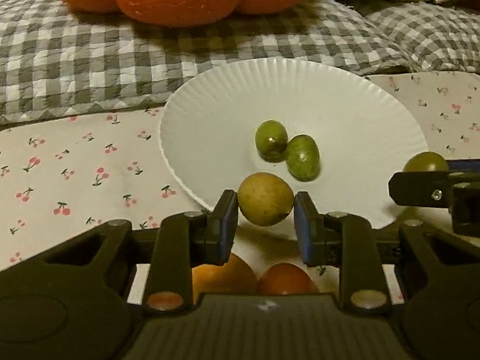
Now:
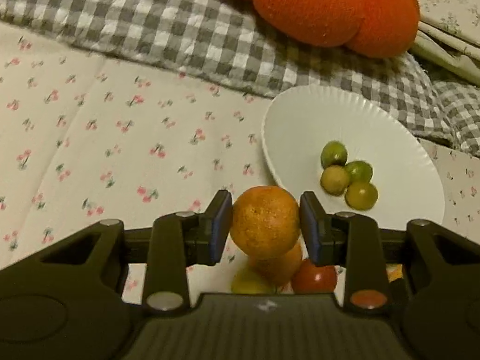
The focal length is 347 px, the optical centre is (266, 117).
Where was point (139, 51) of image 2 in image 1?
[22, 111]
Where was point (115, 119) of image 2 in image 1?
[14, 192]
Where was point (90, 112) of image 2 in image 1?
out of view
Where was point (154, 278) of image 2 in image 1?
on the gripper
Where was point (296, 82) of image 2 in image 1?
[198, 73]
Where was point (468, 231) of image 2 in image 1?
[468, 153]
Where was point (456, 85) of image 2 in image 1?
[392, 9]
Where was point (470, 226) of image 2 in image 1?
[468, 147]
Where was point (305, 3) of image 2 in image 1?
out of view
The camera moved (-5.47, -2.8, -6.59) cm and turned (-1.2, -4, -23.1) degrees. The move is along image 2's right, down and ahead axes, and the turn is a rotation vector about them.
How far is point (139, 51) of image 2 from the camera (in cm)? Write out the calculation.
Same point in image 1: (22, 111)
Lens distortion: too large to triangulate
Estimated depth ≈ 35.6 cm
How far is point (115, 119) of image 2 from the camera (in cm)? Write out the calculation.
Same point in image 1: (14, 192)
Lens distortion: too large to triangulate
Estimated depth ≈ 30.4 cm
